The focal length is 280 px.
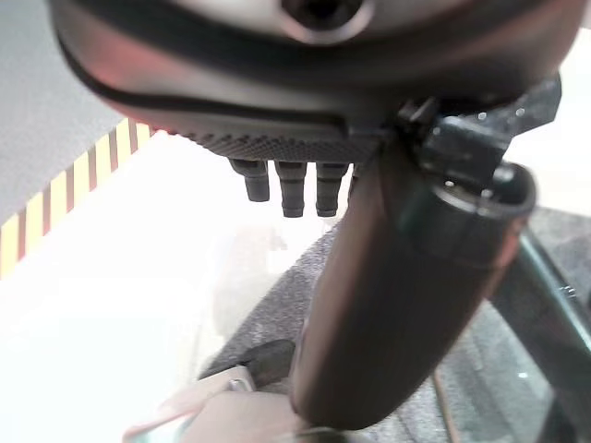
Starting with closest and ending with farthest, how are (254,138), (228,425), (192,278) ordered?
(254,138) < (228,425) < (192,278)

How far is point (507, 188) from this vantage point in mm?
71

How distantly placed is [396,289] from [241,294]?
21.49 inches

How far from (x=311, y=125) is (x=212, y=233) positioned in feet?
1.940

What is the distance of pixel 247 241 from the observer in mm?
625

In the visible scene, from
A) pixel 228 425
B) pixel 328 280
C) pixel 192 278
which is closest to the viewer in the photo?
pixel 328 280

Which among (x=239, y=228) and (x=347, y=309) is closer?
(x=347, y=309)

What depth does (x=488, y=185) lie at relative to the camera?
7.2 centimetres

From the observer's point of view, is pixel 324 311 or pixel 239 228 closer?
pixel 324 311

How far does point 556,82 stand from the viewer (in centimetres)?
6.7

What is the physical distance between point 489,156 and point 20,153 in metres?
0.858

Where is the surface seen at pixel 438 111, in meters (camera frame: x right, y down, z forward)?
(0.030, -0.028, 0.066)

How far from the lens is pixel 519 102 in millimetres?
67

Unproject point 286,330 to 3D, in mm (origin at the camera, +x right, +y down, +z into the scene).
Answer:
(-49, 207, 586)

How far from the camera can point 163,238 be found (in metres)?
0.594

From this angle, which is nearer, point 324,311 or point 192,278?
point 324,311

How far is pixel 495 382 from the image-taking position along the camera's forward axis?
596 mm

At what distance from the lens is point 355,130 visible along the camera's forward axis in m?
0.067

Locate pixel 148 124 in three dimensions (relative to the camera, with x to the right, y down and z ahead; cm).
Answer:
(-4.0, -2.7, 6.9)

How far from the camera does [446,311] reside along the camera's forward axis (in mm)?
83

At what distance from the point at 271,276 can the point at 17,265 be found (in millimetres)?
489

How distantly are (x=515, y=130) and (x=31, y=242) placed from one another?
77.2cm

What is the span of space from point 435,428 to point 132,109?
728mm
